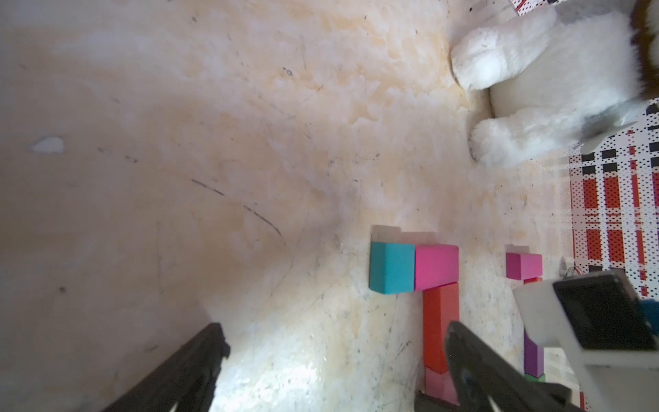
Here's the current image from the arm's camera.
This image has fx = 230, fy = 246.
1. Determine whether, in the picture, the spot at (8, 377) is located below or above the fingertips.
In the picture, the spot at (8, 377) is below the fingertips.
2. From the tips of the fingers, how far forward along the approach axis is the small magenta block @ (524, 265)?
16.0 centimetres more.
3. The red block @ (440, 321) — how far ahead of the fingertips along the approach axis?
I'd say 5.7 centimetres.
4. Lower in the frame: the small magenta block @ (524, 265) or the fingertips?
In the frame, the fingertips appear lower than the small magenta block @ (524, 265).
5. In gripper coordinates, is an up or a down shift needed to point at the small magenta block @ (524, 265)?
It's down in the gripper's frame.
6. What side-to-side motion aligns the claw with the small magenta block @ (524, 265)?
23.8 centimetres to the right, roughly.
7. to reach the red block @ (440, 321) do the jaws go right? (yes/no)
yes
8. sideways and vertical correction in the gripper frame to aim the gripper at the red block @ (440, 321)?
Move the gripper 8.3 centimetres to the right and 6.7 centimetres down.
